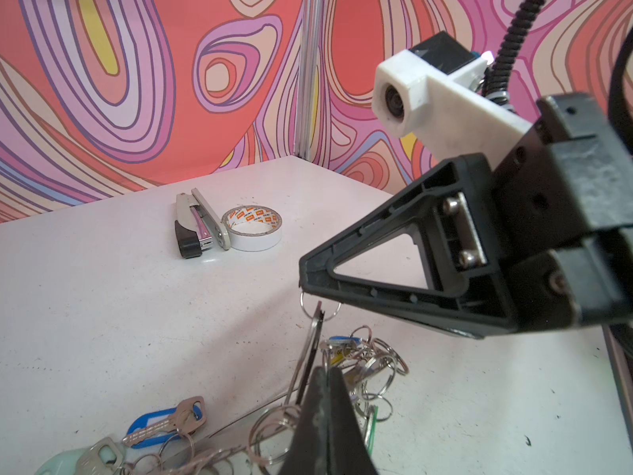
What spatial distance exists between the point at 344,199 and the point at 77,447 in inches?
19.28

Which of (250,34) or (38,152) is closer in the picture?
(38,152)

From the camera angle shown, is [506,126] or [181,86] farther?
[181,86]

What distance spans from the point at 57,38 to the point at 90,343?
412 mm

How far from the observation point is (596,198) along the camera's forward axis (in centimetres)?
6.9

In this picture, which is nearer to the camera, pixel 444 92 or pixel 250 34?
pixel 444 92

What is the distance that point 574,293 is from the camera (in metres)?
0.07

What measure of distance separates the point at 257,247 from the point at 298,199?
18.6 cm

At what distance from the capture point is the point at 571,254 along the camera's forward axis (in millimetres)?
70

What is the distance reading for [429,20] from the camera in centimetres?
52.2

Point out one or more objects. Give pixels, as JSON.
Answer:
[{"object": "small ring", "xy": [302, 305]}, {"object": "keyring", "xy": [309, 358]}]

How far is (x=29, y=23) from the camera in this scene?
0.36 metres

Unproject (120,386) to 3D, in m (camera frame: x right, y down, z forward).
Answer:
(-0.160, 0.114, 0.226)

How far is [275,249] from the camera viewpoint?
40.1 centimetres

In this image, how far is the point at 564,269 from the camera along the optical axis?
69 mm

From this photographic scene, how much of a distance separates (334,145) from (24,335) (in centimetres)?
69.2

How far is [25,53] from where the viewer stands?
372 mm

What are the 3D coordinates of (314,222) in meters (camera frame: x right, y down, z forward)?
(-0.001, -0.025, 0.478)
